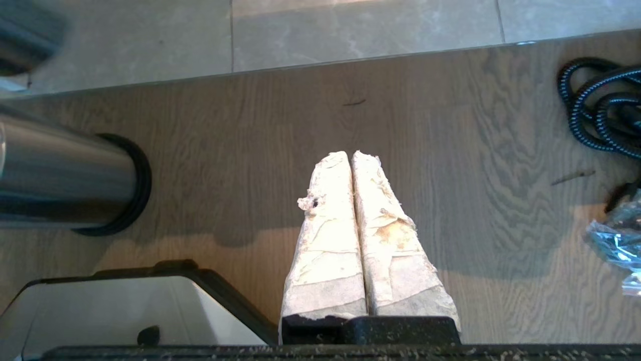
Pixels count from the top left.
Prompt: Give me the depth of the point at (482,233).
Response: about 64.9 cm

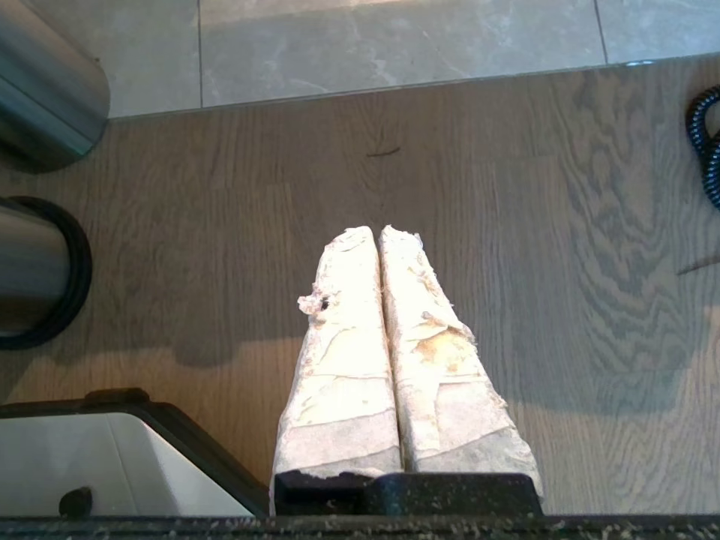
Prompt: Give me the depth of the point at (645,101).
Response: about 71.2 cm

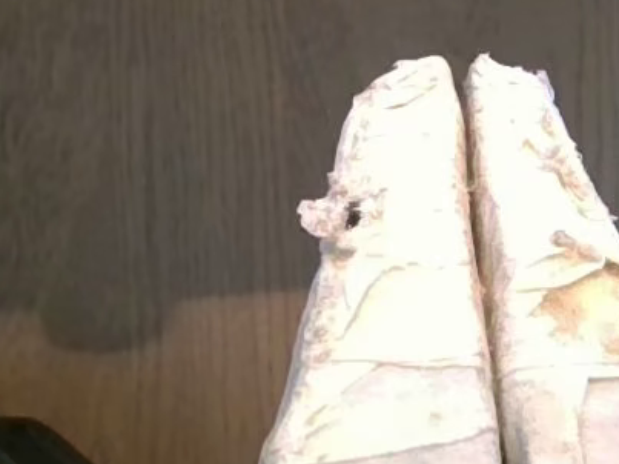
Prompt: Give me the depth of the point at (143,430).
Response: about 69.8 cm

